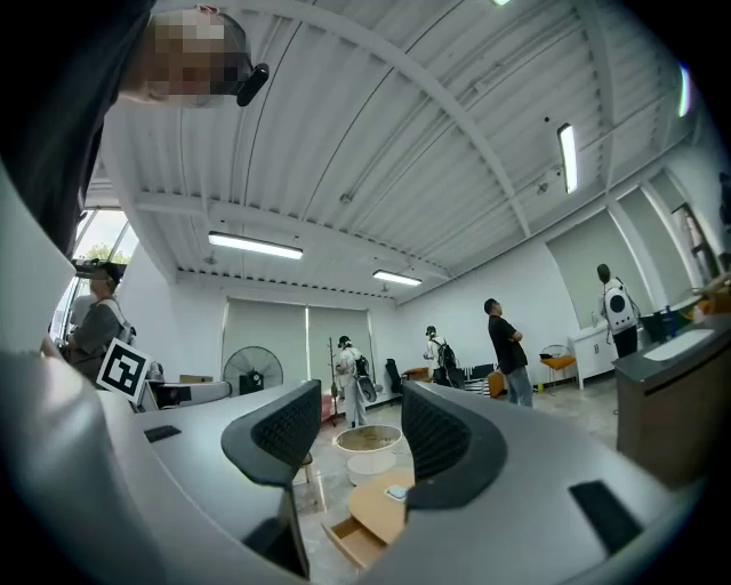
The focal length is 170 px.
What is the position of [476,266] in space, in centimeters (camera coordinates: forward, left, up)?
(331.2, -247.5, 68.3)

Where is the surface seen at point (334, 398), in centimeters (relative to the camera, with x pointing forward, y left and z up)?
(290.5, 52.1, -183.9)

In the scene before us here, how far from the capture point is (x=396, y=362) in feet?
14.493

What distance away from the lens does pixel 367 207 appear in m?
1.944

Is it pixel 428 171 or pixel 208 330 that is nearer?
pixel 428 171

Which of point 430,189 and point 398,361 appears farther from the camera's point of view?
point 398,361

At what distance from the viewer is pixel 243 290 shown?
3132 mm

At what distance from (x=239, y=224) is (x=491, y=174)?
313.7 centimetres

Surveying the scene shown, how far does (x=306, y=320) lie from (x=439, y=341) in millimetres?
2775

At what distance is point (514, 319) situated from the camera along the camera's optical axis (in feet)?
8.476

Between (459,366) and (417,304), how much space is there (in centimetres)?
190.9

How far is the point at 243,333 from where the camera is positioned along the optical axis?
9.802ft

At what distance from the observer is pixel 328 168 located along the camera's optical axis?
1417mm

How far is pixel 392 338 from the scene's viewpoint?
15.238ft

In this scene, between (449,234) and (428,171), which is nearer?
(428,171)

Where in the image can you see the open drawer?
(344,547)

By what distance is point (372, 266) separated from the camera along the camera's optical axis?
3288 millimetres

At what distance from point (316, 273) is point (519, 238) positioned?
153.37 inches
